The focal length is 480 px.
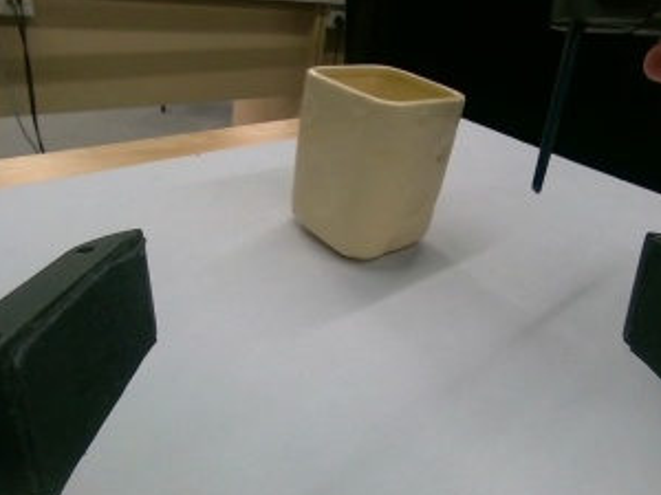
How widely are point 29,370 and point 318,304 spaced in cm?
22.6

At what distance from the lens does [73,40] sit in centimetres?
136.0

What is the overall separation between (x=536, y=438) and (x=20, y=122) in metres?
1.578

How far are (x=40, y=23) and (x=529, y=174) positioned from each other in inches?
54.18

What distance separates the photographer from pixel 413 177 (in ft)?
0.979

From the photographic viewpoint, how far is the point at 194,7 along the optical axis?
1.506m

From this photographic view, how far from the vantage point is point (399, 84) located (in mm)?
340

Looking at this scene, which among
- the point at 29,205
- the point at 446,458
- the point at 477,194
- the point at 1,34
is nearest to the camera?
the point at 446,458

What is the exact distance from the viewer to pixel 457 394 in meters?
0.239

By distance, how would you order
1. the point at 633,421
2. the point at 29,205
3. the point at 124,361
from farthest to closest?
the point at 29,205 → the point at 633,421 → the point at 124,361

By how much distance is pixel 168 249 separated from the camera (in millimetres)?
309

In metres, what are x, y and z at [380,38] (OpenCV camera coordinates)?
(0.150, -0.630, 1.427)

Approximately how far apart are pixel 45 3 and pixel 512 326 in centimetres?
149.3

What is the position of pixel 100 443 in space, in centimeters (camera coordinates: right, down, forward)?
(-9.2, 7.8, 19.3)

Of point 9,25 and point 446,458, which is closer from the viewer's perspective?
point 446,458

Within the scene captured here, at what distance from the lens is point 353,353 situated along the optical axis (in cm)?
25.4

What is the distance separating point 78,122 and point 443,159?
243.1 centimetres

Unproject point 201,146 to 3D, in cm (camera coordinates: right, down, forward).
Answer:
(-13.8, -10.9, 51.3)

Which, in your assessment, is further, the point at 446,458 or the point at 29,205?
the point at 29,205

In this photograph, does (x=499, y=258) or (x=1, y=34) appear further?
(x=1, y=34)

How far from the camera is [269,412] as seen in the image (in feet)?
0.710

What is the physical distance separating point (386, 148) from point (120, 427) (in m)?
0.194

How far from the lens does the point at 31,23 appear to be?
1.280 meters
